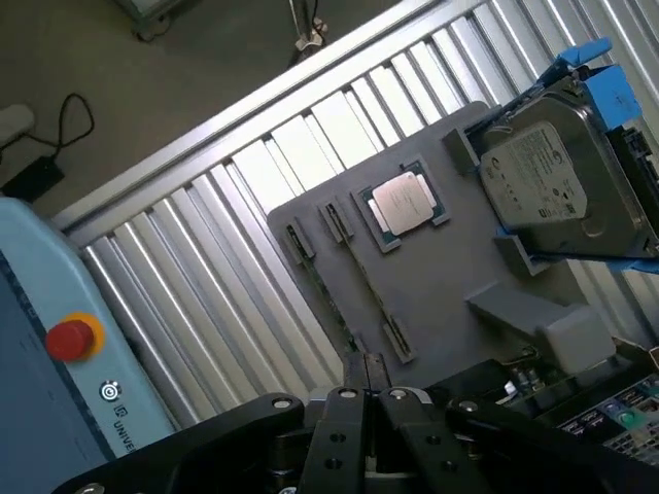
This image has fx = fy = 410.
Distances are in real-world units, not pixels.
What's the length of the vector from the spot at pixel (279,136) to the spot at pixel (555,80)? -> It's about 21.6 centimetres.
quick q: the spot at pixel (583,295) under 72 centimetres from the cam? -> yes
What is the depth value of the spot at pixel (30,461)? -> Its depth is about 32.7 centimetres.
